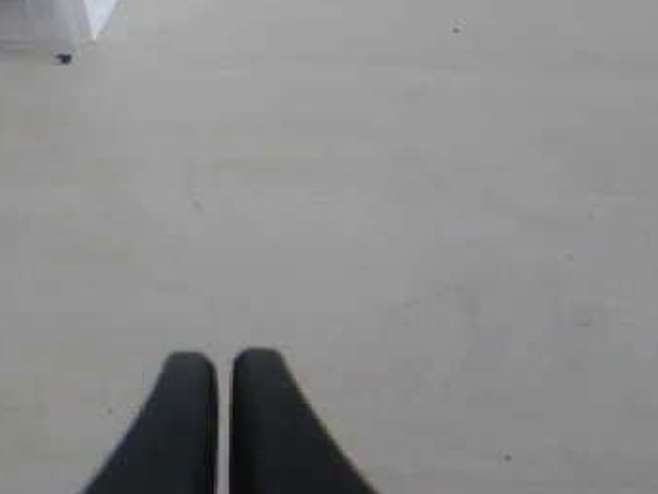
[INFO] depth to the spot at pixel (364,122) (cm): 43
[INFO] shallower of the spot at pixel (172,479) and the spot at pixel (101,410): spot at pixel (172,479)
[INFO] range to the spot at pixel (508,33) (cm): 48
